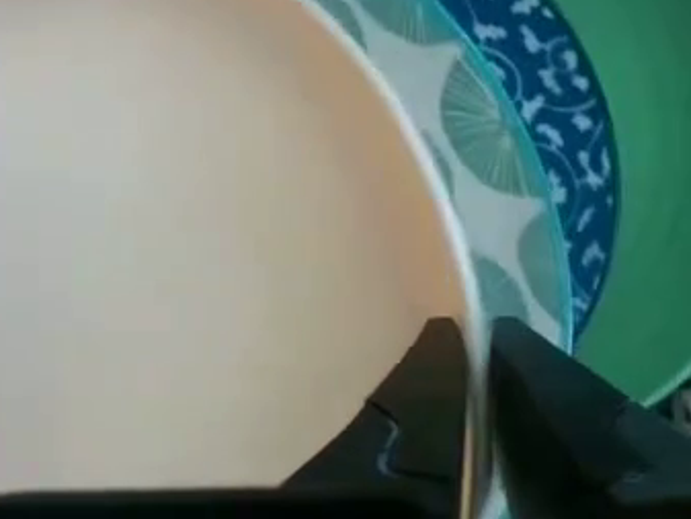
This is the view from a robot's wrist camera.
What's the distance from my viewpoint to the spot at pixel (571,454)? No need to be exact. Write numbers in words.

Sixty-three millimetres

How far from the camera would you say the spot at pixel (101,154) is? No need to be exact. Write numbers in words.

One hundred thirty-seven millimetres

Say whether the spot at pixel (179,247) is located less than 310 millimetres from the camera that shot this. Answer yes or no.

Yes

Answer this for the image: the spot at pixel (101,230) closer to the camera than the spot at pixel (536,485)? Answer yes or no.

No

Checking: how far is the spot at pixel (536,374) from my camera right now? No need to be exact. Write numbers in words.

Eighty-one millimetres

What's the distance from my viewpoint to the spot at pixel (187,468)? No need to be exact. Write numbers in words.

One hundred thirty-five millimetres

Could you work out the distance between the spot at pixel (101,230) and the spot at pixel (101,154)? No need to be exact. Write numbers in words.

Fifteen millimetres

